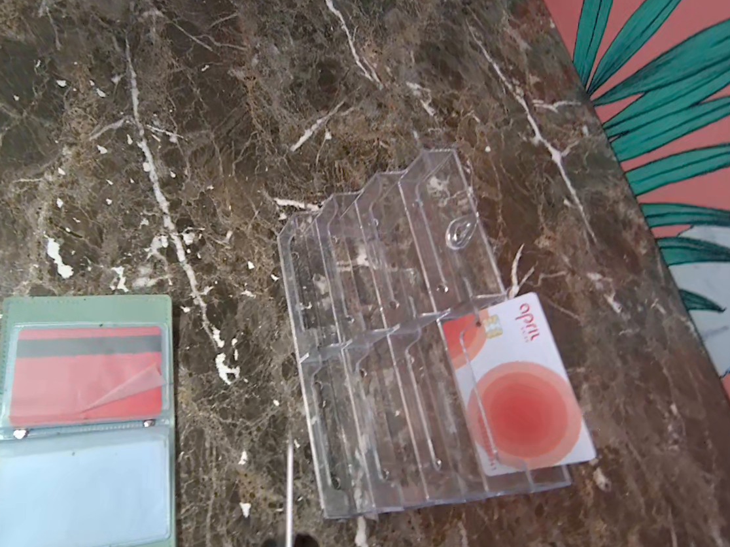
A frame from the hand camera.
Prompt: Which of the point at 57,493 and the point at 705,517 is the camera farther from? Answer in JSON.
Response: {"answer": "point at 705,517"}

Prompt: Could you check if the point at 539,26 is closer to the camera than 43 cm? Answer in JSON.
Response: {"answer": false}

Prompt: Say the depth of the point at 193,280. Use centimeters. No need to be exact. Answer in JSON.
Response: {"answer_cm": 31}

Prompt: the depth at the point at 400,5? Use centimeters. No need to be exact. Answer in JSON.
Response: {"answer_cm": 54}

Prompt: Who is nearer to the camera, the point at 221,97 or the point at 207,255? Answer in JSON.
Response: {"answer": "point at 207,255"}

